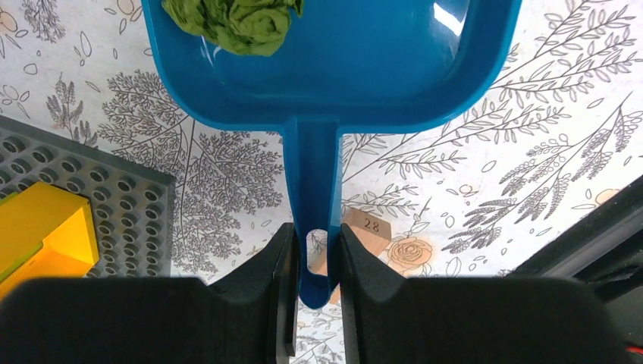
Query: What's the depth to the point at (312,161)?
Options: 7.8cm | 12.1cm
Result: 12.1cm
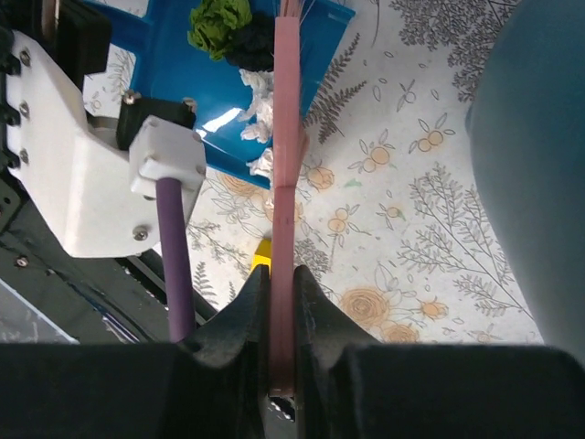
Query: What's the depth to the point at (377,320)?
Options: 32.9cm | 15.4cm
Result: 32.9cm
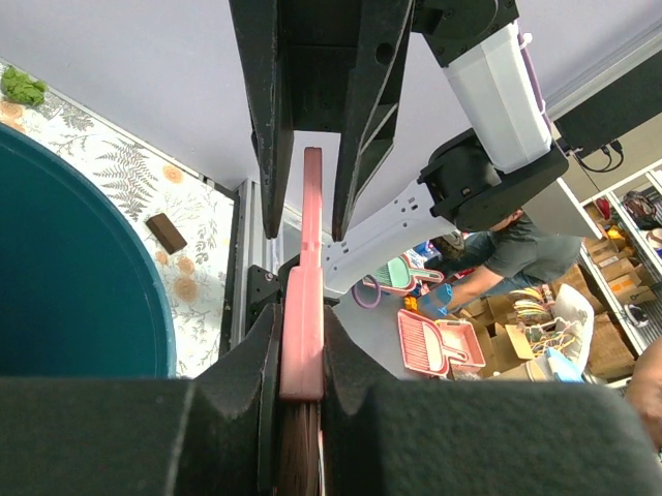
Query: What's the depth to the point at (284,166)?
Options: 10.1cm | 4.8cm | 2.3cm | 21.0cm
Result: 21.0cm
